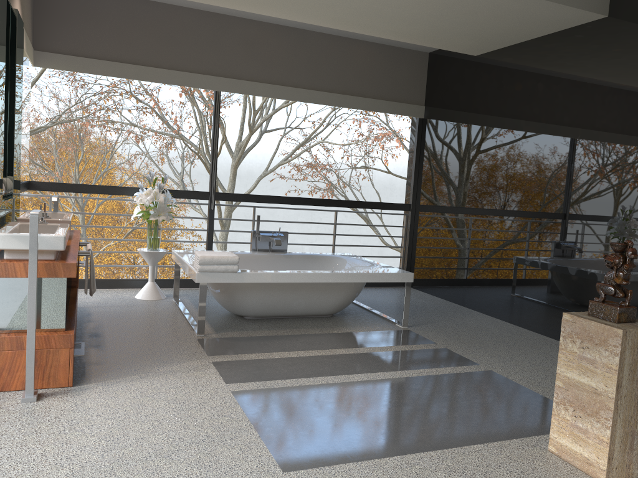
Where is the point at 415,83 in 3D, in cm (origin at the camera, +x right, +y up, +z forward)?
(121, 188, 693)

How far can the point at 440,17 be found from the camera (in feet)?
16.0

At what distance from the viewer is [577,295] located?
475 cm

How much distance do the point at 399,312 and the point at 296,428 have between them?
300cm

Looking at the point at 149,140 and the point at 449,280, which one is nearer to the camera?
the point at 449,280

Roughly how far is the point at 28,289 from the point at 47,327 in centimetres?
34

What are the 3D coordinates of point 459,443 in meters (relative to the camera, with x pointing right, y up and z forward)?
(0.70, -1.04, 2.74)

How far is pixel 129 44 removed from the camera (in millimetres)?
5618

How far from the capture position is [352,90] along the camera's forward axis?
21.7 feet

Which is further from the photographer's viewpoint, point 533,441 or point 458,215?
point 458,215

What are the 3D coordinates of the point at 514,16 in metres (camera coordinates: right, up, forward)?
(1.67, 1.86, 4.72)

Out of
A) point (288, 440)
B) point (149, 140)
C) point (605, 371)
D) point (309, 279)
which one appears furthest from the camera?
point (149, 140)

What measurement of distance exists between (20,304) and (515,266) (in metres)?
4.31

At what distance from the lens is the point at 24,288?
3.02m

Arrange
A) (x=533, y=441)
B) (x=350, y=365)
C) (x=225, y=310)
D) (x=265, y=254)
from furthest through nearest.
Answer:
(x=265, y=254), (x=225, y=310), (x=350, y=365), (x=533, y=441)

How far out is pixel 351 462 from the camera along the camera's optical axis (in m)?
2.48

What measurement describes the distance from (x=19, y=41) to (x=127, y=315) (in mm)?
2298

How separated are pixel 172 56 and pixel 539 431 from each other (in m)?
4.89

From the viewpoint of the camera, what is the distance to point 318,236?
8305 millimetres

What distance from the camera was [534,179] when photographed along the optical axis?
17.2 ft

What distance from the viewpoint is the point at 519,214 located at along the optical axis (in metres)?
5.42

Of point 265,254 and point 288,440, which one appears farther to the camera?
point 265,254

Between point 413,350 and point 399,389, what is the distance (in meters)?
0.90
